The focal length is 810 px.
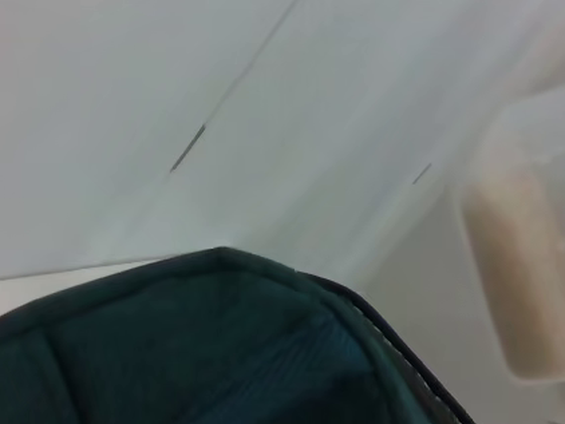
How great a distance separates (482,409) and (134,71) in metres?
1.37

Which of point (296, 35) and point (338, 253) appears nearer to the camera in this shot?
point (296, 35)

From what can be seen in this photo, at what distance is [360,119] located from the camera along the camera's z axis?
0.89 meters

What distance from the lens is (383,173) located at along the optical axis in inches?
45.15

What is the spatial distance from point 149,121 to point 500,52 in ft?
2.35

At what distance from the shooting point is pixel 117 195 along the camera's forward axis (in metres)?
0.59

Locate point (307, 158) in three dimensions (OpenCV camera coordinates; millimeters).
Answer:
(26, -56, 847)

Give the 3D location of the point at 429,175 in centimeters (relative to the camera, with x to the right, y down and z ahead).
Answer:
(24.8, -6.1, 140.2)

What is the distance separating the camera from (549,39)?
1321 millimetres

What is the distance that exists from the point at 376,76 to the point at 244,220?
0.20 meters

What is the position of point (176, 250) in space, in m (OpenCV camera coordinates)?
(-0.100, 0.037, 0.761)

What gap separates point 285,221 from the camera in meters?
0.95

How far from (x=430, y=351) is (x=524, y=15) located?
0.82 m

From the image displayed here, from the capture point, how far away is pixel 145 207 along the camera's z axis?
0.64 m

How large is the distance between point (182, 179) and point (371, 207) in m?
0.63

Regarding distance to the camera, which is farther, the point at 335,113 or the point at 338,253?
the point at 338,253

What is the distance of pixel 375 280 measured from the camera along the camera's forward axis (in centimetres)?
172.1

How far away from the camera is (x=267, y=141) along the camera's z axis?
73.0cm

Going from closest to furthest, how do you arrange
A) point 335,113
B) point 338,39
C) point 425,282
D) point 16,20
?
point 16,20, point 338,39, point 335,113, point 425,282

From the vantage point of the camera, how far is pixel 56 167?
502mm

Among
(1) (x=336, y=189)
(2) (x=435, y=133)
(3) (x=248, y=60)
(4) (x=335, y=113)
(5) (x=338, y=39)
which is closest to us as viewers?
(3) (x=248, y=60)

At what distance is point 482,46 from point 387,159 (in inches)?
7.28

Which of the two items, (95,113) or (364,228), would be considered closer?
(95,113)
